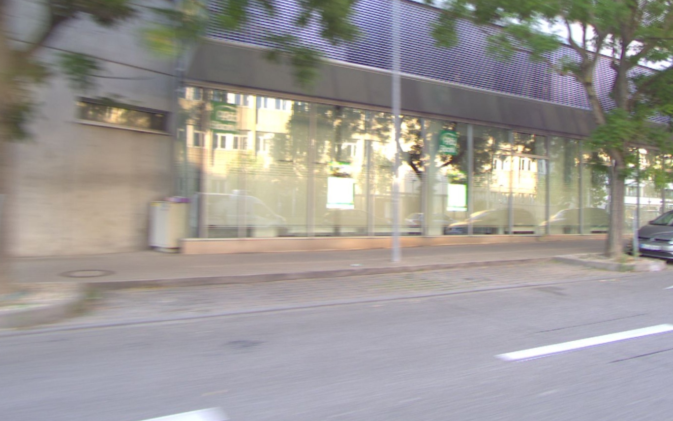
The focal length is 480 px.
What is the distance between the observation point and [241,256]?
1058 cm

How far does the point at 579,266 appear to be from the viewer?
1135 cm

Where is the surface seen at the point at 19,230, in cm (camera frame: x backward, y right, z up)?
(-980, -625, -37)

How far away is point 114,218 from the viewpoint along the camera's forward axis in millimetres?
11058

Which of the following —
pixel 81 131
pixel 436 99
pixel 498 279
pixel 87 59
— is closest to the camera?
pixel 87 59

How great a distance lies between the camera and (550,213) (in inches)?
692

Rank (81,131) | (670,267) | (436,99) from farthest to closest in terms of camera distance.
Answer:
1. (436,99)
2. (670,267)
3. (81,131)

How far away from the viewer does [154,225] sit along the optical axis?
11378mm

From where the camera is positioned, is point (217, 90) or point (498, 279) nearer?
point (498, 279)

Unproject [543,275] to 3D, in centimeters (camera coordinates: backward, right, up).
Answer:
(-997, 431, -130)

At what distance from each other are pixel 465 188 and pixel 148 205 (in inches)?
435

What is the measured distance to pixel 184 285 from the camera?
324 inches

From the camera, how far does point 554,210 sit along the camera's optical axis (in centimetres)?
1781

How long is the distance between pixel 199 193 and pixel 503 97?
28.7ft

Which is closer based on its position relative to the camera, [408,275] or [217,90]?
[408,275]

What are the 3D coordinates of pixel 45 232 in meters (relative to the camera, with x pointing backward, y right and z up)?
(-10.10, -5.93, -0.42)

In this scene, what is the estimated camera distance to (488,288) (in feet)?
27.7

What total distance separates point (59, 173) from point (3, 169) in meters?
4.29

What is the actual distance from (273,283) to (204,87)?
17.3 feet

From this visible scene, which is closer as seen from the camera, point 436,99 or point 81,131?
point 81,131

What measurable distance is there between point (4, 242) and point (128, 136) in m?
5.34

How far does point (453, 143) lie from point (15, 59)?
11587mm

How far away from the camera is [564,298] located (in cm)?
770
